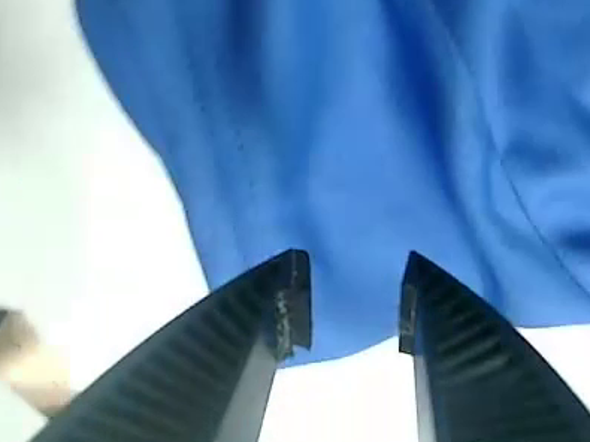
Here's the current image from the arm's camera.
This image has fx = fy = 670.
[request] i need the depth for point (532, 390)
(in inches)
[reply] 3.6 inches.
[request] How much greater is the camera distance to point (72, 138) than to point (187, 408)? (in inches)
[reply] 2.8 inches.
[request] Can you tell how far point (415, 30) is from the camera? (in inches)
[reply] 5.8 inches.
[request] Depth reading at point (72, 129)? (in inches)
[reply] 6.4 inches.
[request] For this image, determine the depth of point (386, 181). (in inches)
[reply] 6.5 inches.
